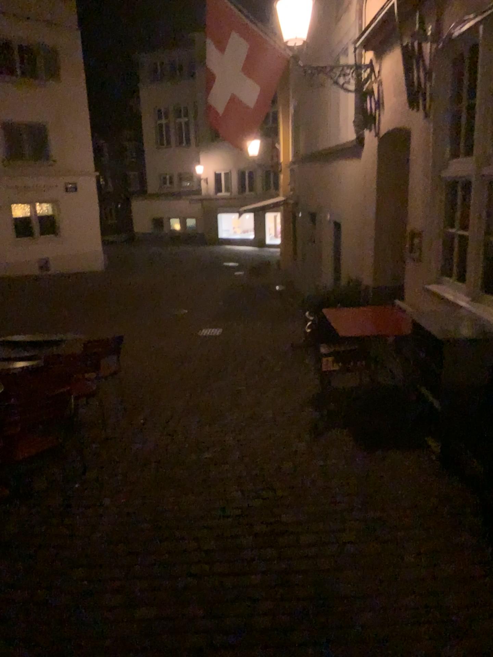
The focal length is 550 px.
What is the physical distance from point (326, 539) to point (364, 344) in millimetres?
2065

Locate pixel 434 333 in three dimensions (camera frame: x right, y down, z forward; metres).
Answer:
(1.29, 0.08, 3.76)

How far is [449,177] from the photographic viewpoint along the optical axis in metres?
4.45

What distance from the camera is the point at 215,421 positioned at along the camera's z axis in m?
4.68

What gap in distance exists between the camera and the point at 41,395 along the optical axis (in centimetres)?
338

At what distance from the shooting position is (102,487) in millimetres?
3553

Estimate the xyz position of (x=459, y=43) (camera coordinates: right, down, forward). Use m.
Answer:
(1.57, -2.03, 4.01)

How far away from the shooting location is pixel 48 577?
258 cm

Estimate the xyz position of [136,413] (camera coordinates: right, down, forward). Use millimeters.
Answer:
(-972, 817, 4879)

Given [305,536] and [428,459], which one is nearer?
[305,536]

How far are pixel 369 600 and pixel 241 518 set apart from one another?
0.94 meters

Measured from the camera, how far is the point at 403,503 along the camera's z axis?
3166mm

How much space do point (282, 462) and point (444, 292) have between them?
6.59ft

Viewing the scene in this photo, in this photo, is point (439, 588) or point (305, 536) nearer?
point (439, 588)

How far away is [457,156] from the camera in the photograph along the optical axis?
4352 millimetres

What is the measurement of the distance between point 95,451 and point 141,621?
6.61ft

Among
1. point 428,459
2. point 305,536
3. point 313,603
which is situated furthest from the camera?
point 428,459

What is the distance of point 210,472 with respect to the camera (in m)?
3.74

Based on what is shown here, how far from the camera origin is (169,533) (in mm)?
2951

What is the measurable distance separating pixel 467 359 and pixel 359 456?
1.02 metres

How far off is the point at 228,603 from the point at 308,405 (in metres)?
2.72

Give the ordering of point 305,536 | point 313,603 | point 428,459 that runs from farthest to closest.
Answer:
point 428,459
point 305,536
point 313,603
